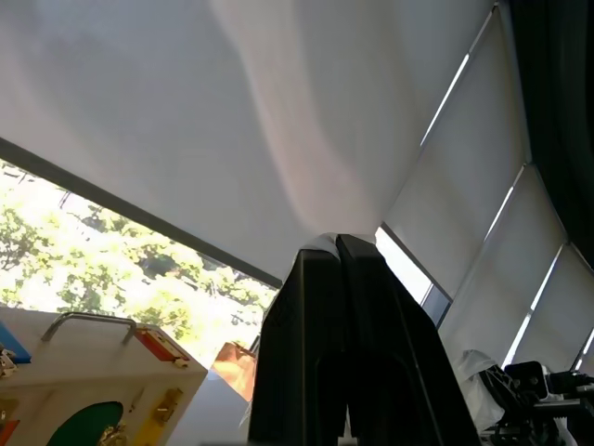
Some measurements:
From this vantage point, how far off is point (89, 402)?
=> Roughly 33.4 cm.
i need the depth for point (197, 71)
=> Roughly 85.3 cm.
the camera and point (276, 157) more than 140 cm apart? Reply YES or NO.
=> NO.
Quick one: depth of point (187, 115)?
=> Roughly 87.0 cm.
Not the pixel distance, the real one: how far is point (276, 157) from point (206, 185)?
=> Roughly 23.1 cm.
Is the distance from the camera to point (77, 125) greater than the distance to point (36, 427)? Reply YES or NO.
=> YES.
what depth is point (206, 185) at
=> Roughly 95.8 cm.
